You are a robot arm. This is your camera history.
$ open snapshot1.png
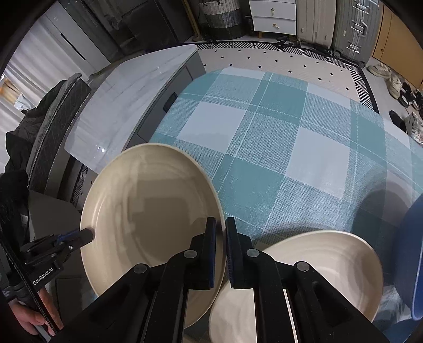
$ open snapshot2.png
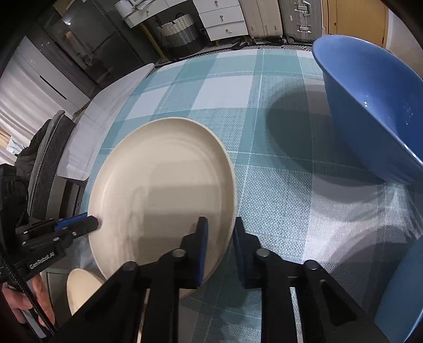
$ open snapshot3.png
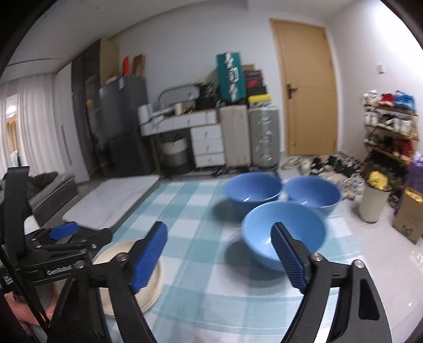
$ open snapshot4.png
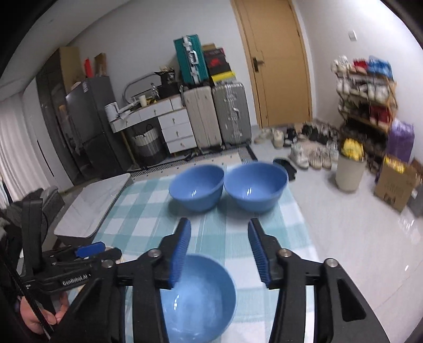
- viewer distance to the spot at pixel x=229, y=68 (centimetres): 146.1
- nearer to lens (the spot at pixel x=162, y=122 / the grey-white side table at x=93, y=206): grey-white side table at x=93, y=206
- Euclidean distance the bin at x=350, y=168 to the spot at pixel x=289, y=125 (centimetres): 154.2
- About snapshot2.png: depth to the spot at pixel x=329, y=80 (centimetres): 7.1
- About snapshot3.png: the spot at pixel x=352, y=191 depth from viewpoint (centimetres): 105.1
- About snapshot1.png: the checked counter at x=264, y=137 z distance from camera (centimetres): 18.0
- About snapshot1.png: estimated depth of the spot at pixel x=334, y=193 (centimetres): 14.3
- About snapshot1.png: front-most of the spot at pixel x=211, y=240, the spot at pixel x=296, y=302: spot at pixel x=296, y=302
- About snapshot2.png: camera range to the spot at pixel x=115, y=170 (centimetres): 17.8
